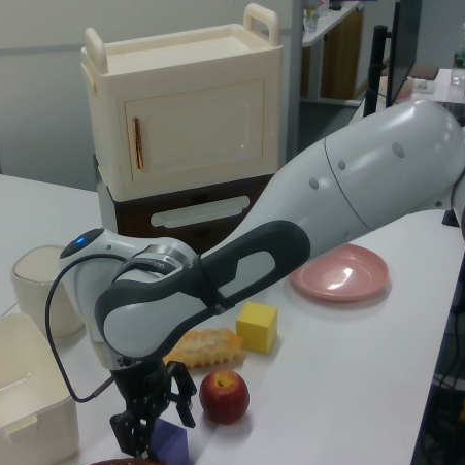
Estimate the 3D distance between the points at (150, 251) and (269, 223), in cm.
18.2
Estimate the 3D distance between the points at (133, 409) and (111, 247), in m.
0.24
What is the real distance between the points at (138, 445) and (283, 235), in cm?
40.7
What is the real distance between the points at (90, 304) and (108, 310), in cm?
10.7
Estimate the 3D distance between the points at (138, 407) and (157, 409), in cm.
2.9
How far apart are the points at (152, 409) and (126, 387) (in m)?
0.05
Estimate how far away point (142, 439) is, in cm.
87.1
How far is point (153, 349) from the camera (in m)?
0.69
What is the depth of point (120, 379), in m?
0.85
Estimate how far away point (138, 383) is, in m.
0.84
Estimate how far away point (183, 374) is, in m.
0.92
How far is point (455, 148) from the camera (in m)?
0.58
